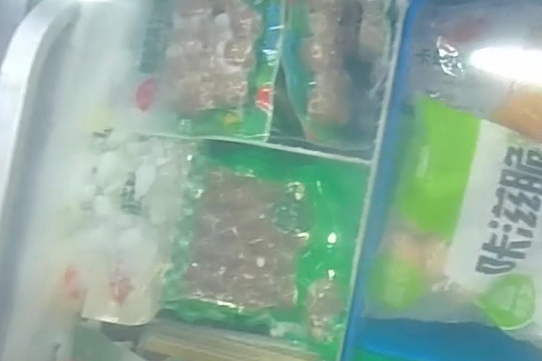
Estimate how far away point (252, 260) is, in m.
0.541
